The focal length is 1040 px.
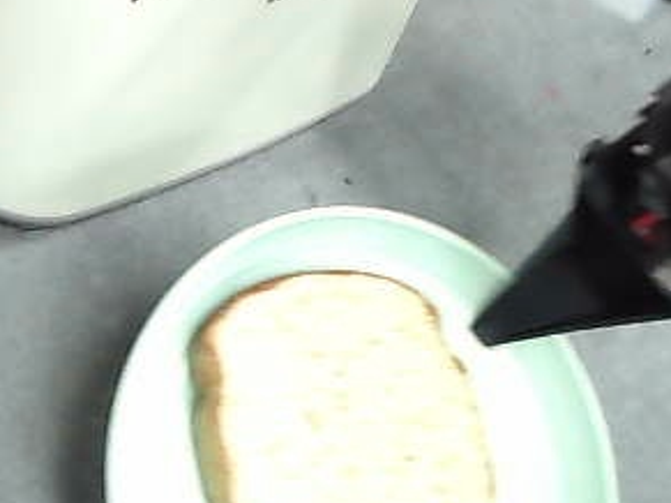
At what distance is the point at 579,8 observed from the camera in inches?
26.99

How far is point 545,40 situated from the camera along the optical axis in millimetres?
657

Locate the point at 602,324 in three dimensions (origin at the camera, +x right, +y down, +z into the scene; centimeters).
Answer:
(9.7, 2.7, 39.0)

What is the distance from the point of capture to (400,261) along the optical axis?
449 mm

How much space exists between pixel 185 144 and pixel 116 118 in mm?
55

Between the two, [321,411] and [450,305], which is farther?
[450,305]

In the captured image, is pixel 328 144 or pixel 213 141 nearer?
pixel 213 141

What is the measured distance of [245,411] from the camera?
394 mm

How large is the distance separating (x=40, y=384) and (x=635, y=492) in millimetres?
270

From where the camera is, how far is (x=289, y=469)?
38.9 centimetres

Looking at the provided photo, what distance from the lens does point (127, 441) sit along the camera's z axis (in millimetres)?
376

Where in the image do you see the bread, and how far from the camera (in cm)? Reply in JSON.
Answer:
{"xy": [353, 446], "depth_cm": 40.1}

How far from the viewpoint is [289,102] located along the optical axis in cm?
49.9

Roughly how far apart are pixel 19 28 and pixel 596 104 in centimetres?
37.7

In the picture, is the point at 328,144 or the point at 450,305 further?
the point at 328,144

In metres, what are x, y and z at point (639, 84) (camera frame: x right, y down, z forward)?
(0.181, -0.099, 0.660)

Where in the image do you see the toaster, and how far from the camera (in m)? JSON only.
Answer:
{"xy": [148, 5], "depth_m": 0.374}

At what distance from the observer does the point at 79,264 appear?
46.4cm

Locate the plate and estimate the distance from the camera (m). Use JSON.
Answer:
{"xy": [141, 492], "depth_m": 0.375}

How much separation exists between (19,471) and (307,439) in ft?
0.377
